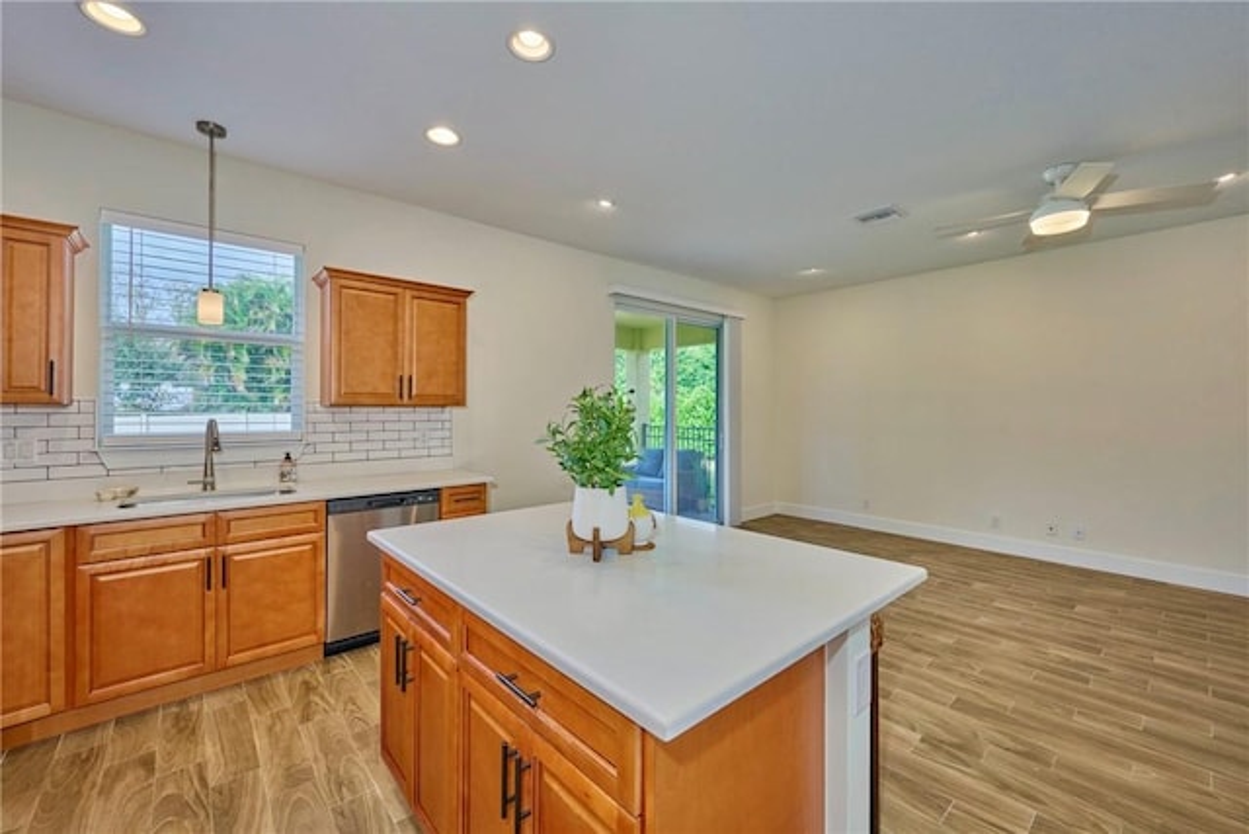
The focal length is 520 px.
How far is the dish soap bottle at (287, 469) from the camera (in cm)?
306.2
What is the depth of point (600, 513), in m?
1.567
